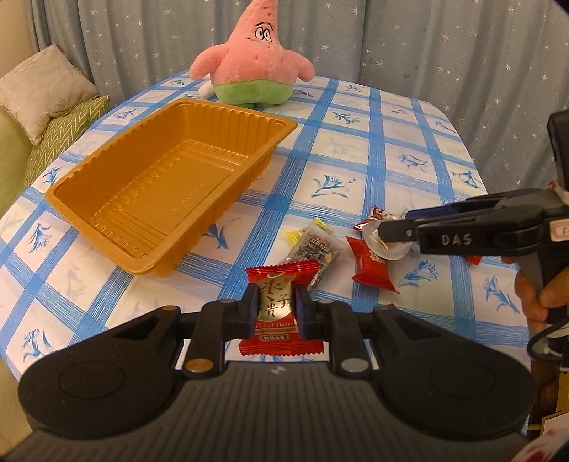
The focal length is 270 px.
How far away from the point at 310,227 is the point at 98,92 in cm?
126.2

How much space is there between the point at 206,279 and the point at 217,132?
0.781 ft

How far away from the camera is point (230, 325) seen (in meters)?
0.094

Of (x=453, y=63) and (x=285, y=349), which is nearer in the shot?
(x=285, y=349)

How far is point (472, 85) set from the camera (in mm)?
564

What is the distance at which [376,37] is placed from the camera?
1.937 ft

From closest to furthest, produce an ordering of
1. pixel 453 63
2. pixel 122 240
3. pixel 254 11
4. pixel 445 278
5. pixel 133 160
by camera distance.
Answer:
pixel 445 278
pixel 122 240
pixel 133 160
pixel 254 11
pixel 453 63

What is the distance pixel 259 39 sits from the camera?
395 millimetres

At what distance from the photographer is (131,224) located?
283mm

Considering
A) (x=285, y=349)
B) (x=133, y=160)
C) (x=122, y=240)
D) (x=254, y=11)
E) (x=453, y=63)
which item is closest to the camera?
(x=285, y=349)

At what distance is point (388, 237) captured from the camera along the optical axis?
0.211 meters

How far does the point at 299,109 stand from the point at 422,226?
40.9 cm

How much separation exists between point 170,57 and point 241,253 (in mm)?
884

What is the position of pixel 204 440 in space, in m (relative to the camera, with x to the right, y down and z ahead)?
(-0.014, 0.041, 0.036)

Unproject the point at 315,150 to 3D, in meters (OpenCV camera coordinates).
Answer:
(0.058, -0.115, 0.391)

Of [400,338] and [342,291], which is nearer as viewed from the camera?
[400,338]

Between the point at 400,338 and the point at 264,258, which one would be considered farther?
the point at 264,258

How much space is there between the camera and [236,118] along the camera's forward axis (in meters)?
0.355

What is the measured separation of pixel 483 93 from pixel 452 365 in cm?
91.9

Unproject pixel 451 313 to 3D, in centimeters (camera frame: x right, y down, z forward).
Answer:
(17.6, 8.9, 21.5)

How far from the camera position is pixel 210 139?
0.391 metres

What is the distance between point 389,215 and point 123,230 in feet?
1.015

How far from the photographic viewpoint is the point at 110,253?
0.585 ft
